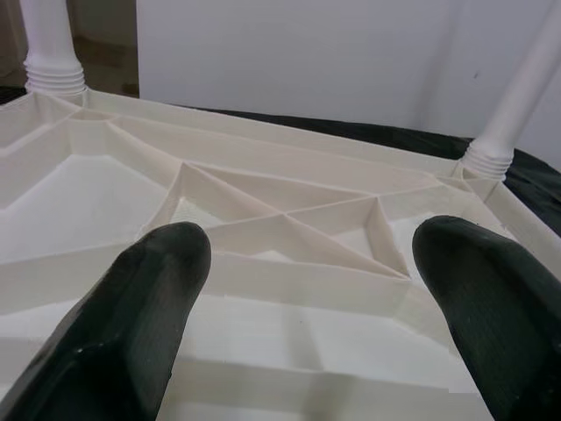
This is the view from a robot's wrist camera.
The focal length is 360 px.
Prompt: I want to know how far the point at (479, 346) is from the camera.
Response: ~7.6 cm

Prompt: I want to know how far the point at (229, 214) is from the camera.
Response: ~25.0 cm

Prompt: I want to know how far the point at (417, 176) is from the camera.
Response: ~32.4 cm

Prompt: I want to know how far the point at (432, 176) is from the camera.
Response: ~32.5 cm

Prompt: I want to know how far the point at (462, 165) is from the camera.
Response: ~36.6 cm

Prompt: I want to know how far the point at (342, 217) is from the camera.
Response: ~25.5 cm

